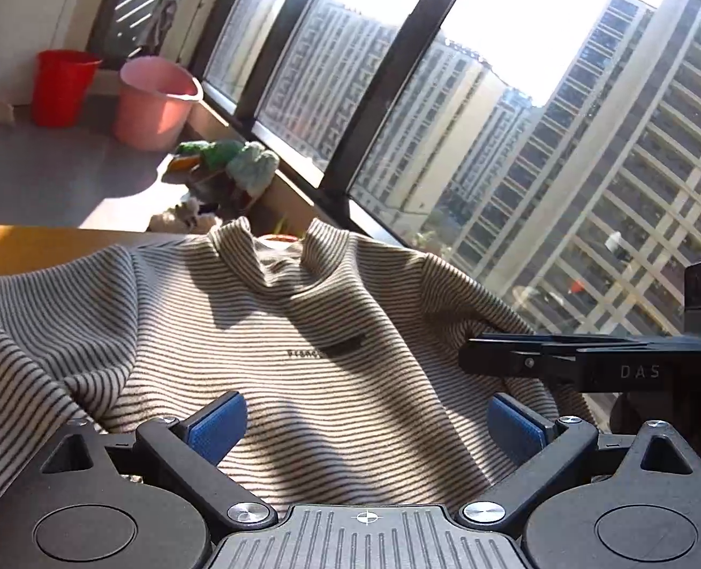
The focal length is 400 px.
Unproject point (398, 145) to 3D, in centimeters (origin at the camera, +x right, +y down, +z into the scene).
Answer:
(15.0, -44.5, 122.7)

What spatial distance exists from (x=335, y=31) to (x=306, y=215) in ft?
2.478

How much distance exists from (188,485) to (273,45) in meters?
1.814

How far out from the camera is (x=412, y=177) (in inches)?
47.75

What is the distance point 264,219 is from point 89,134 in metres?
0.973

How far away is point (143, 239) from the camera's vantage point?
10.87 inches

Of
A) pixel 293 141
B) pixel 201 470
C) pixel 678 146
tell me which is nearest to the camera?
pixel 201 470

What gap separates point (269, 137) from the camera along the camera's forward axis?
1.562 m

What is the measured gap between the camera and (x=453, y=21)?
102.6cm

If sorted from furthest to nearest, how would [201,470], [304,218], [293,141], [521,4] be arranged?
[293,141], [304,218], [521,4], [201,470]

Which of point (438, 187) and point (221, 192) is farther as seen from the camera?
point (221, 192)

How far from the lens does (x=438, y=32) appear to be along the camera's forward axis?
1.062 metres

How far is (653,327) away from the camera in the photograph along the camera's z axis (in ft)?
2.613

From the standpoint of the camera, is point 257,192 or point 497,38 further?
point 257,192

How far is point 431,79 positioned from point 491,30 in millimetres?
253

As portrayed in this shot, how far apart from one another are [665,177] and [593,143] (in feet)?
0.694

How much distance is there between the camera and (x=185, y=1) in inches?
62.86

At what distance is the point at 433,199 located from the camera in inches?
46.28

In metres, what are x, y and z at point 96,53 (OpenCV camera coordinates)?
(-1.317, -1.203, 1.496)

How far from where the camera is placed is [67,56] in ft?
4.335

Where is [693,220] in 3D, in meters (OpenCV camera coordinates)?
(0.832, -0.167, 0.700)

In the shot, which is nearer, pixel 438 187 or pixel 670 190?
pixel 670 190

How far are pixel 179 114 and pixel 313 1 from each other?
0.750 m
